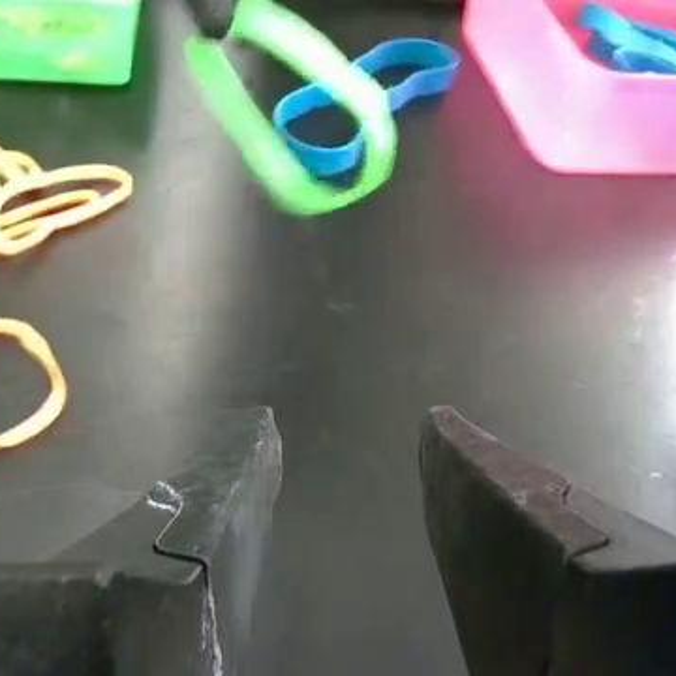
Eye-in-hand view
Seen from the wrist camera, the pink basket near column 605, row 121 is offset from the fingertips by 14.9 cm right.
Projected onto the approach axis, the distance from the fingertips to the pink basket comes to 24.1 cm.
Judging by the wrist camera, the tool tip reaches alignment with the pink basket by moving up.
